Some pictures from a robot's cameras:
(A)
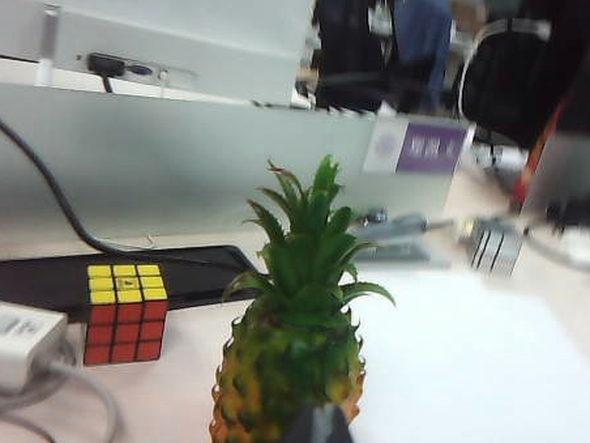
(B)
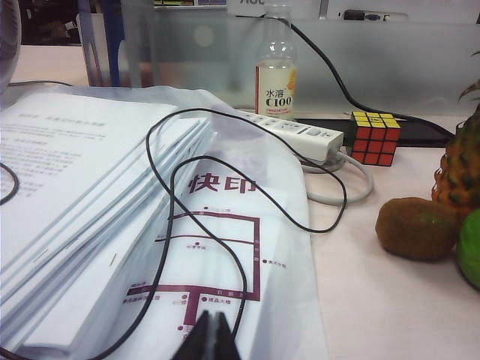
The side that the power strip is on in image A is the left.
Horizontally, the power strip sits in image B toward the right.
